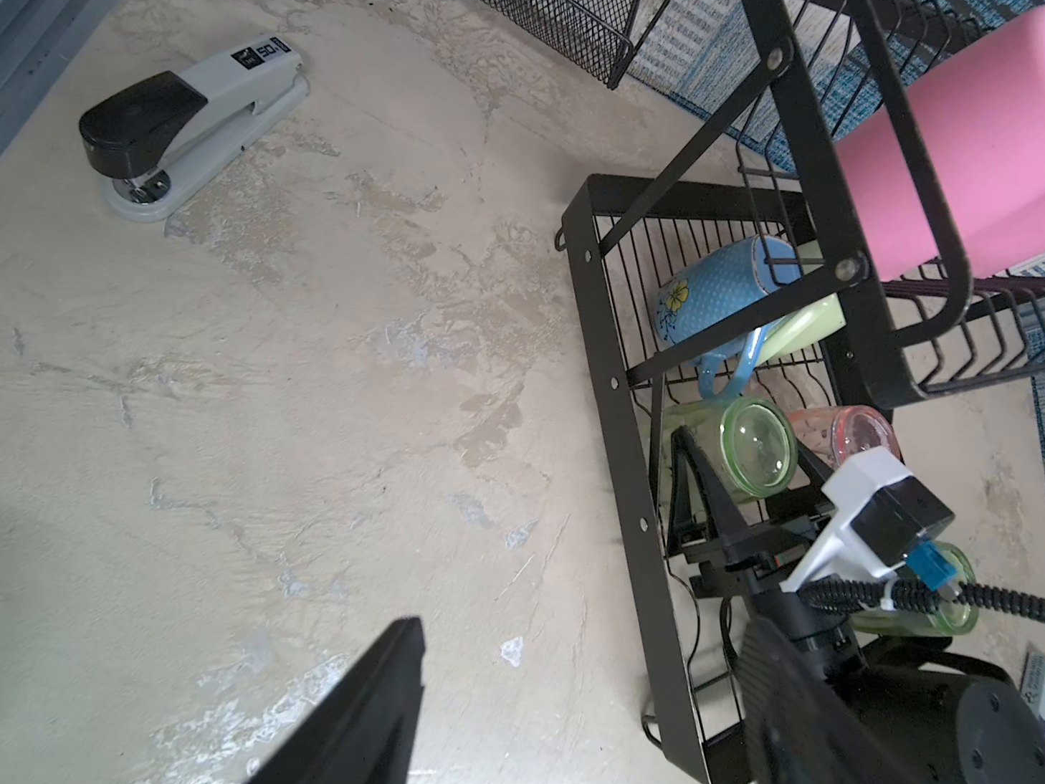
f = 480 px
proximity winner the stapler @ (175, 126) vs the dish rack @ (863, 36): The dish rack.
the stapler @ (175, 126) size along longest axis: 14.6 cm.
